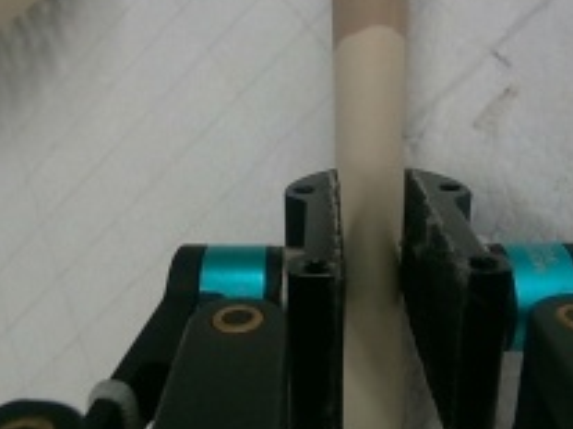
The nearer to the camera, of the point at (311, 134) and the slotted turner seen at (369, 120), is the slotted turner seen at (369, 120).
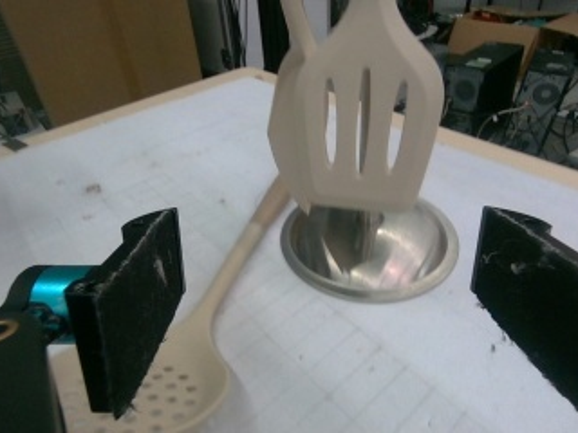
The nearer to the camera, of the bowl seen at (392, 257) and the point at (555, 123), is the bowl seen at (392, 257).
